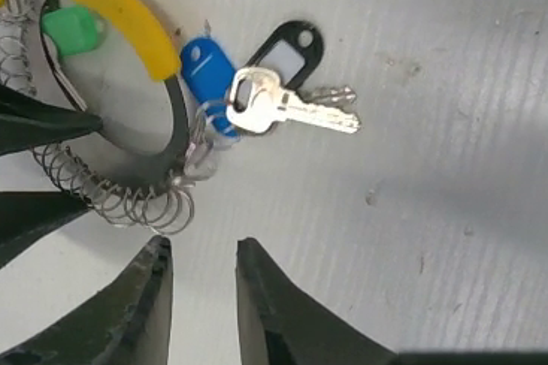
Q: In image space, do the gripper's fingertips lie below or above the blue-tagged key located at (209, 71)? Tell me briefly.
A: The gripper's fingertips appear below the blue-tagged key located at (209, 71) in the picture.
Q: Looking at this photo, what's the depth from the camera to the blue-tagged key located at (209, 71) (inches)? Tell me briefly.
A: Roughly 9.9 inches from the viewpoint.
